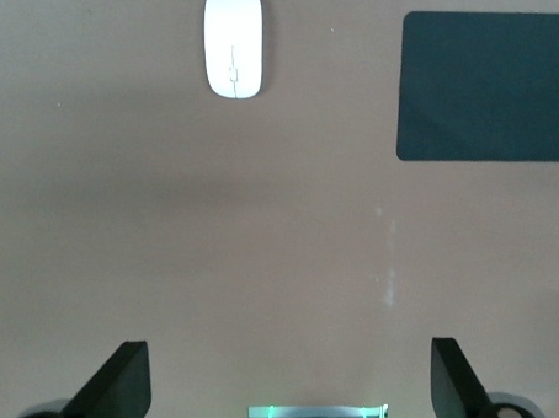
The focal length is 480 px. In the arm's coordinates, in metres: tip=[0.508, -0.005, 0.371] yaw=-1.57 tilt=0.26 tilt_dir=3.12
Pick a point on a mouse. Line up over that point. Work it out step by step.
Mouse: pixel (233, 9)
Going straight down, the gripper lands at: (314, 105)
Offset right in the picture ≈ -0.080 m
Offset up in the picture ≈ 0.102 m
Picture right, in the arm's axes = (cos(yaw), sin(yaw)) = (cos(-1.57), sin(-1.57)) = (0.001, -1.000)
Picture up, in the arm's axes = (-sin(yaw), cos(yaw)) = (1.000, 0.001)
Move = offset right * picture right + offset up * picture up = -0.080 * (0.001, -1.000) + 0.102 * (1.000, 0.001) = (0.102, 0.080) m
Target = tip + move = (0.508, -0.005) + (0.102, 0.080) = (0.610, 0.075) m
Length of the move = sqrt(0.102^2 + 0.080^2) = 0.130 m
Lined up already (within 0.02 m)? 0.130 >= 0.02, so no
